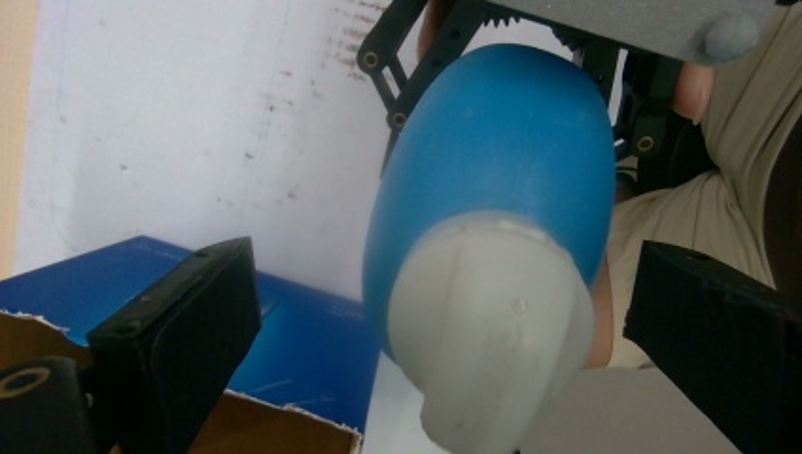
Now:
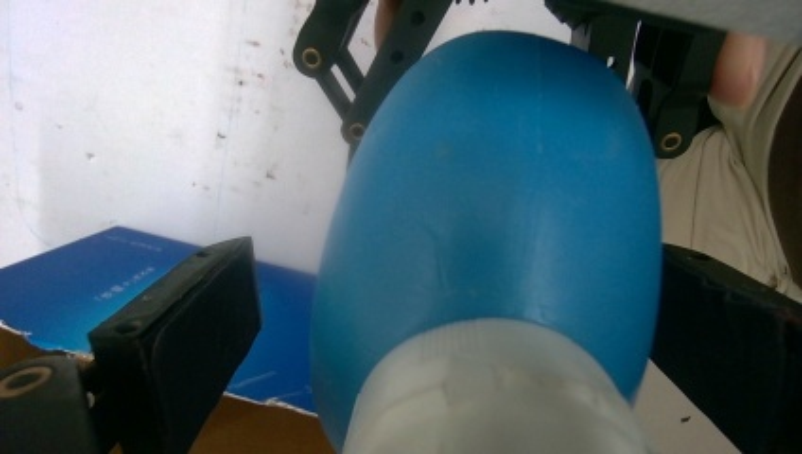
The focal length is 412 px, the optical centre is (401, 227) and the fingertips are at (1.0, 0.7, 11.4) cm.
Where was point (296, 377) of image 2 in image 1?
[311, 386]
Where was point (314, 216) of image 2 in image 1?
[331, 236]
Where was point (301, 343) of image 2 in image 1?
[316, 355]
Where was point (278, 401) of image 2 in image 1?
[295, 407]
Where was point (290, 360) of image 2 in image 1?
[306, 370]
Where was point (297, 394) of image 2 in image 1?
[313, 401]
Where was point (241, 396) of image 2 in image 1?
[260, 400]
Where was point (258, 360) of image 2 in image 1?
[276, 367]
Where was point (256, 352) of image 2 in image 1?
[274, 360]
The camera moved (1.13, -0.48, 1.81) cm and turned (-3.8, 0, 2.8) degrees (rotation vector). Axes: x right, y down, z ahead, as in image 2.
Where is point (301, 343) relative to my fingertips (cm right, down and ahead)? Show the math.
Match in image 1: (316, 355)
Lens distortion: small
Without the rotation = (316, 355) rotated by (3.8, 0, -2.8) degrees = (323, 330)
Shift in x = 323 - 301 = 22 px
Pixels from centre = 323 - 401 = -78 px
Depth = (focal length × move right - pixels from centre × move ahead) / shift = (412 × 1.13 - (-78) × 1.81) / 22 = (465.56 - (-141.18)) / 22 = 606.74 / 22 = 27.6 cm
Right of the camera = (x - centre x) × depth / focal length = (301 - 401) × 27.6 / 412 = -6.7 cm
Down from the camera = (y - centre y) × depth / focal length = (343 - 227) × 27.6 / 412 = 7.8 cm
Offset = (right, down, depth) - fingertips = (-6.7, 7.8, 27.6) - (1.0, 0.7, 11.4) = (-7.7, 7.1, 16.2) cm
If I closed now, would that point be between the fingertips? no
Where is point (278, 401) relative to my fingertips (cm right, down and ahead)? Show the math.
Match in image 1: (295, 407)
Lens distortion: small
Without the rotation = (295, 407) rotated by (3.8, 0, -2.8) degrees = (306, 380)
Shift in x = 306 - 278 = 28 px
Pixels from centre = 306 - 401 = -95 px
Depth = (focal length × move right - pixels from centre × move ahead) / shift = (412 × 1.13 - (-95) × 1.81) / 28 = (465.56 - (-171.95)) / 28 = 637.51 / 28 = 22.8 cm
Right of the camera = (x - centre x) × depth / focal length = (278 - 401) × 22.8 / 412 = -6.8 cm
Down from the camera = (y - centre y) × depth / focal length = (401 - 227) × 22.8 / 412 = 9.6 cm
Offset = (right, down, depth) - fingertips = (-6.8, 9.6, 22.8) - (1.0, 0.7, 11.4) = (-7.8, 8.9, 11.4) cm
If I closed now, would that point be between the fingertips? no
